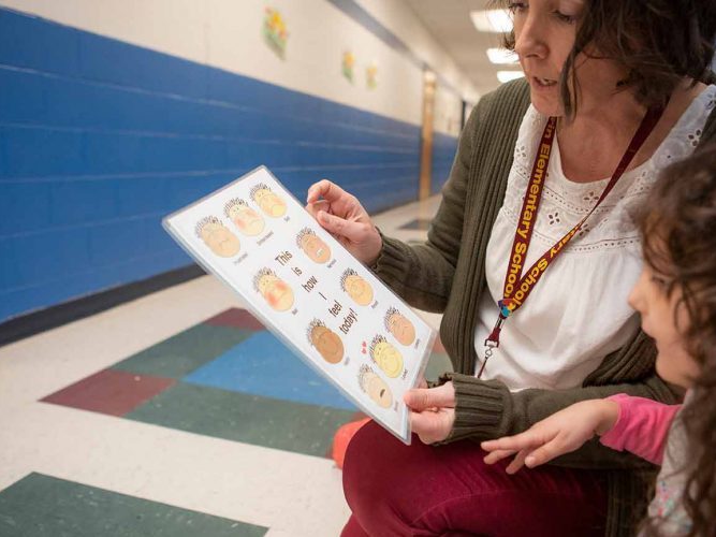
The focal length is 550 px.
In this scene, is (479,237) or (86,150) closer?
(479,237)

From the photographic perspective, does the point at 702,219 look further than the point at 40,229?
No

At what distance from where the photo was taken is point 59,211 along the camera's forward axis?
2.19 meters

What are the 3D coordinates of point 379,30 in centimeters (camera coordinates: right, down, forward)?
(24, -262, 607)

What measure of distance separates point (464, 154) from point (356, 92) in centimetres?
478

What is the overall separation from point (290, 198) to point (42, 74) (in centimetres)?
173

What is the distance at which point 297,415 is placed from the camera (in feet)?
5.21

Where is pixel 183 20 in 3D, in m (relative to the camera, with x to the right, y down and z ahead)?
(-0.89, -1.26, 2.81)

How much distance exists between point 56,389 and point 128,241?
106cm

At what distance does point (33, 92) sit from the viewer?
2.02 meters

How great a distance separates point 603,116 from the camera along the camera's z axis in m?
0.81

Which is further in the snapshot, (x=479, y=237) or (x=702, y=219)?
(x=479, y=237)

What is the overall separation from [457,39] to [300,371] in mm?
8615

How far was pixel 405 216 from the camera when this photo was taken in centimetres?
632

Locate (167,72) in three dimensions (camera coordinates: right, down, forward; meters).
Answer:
(-0.94, -0.97, 2.73)

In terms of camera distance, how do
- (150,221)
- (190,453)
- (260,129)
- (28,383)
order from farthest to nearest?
1. (260,129)
2. (150,221)
3. (28,383)
4. (190,453)

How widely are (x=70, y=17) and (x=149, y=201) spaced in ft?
2.86

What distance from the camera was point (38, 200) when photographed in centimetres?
209

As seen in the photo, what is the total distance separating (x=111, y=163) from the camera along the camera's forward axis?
96.1 inches

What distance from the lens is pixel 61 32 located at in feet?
6.90

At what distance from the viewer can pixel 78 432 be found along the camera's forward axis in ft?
4.74

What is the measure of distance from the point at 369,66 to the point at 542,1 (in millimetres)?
5482

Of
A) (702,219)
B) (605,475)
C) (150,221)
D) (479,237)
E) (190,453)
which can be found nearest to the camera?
(702,219)
